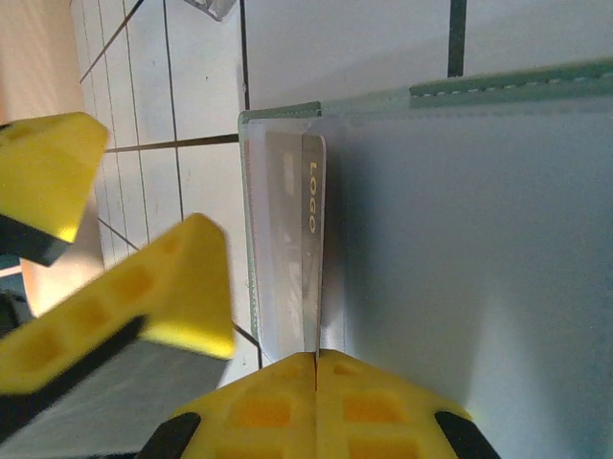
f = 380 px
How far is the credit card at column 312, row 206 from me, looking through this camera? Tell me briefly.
The credit card at column 312, row 206 lies at roughly 12.2 cm from the camera.
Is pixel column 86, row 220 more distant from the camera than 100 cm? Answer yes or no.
No.
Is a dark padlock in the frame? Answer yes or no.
No.
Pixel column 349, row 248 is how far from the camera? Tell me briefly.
Pixel column 349, row 248 sits 12.0 cm from the camera.
